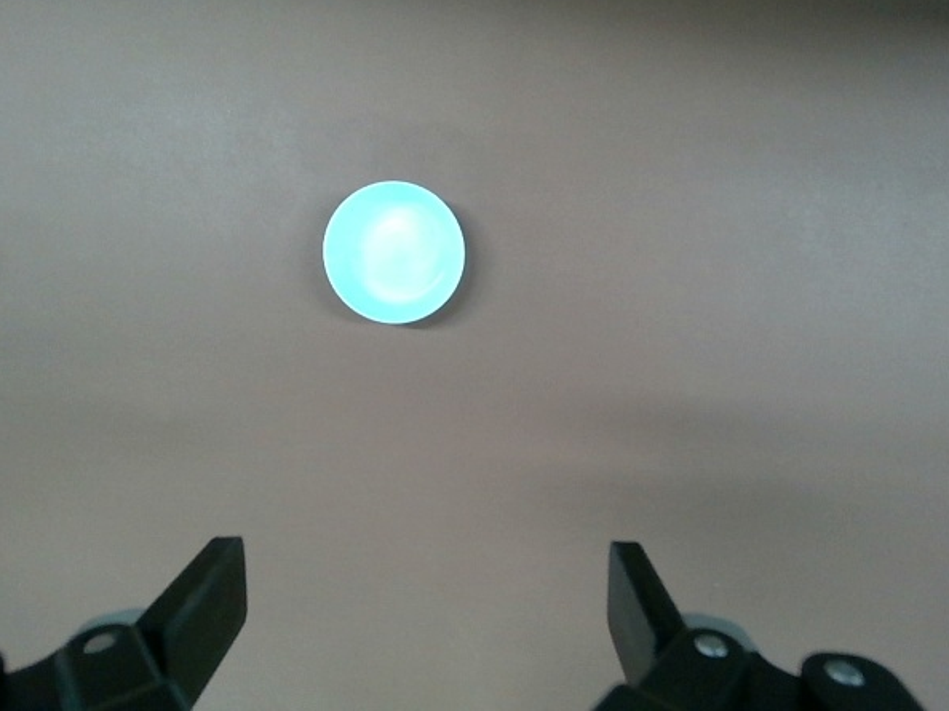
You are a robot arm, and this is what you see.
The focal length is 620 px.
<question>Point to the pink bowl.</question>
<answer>not in this picture</answer>
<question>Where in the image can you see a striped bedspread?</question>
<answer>no striped bedspread visible</answer>
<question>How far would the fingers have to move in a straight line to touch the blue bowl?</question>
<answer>42.2 cm</answer>
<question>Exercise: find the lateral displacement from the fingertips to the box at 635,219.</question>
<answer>no box visible</answer>
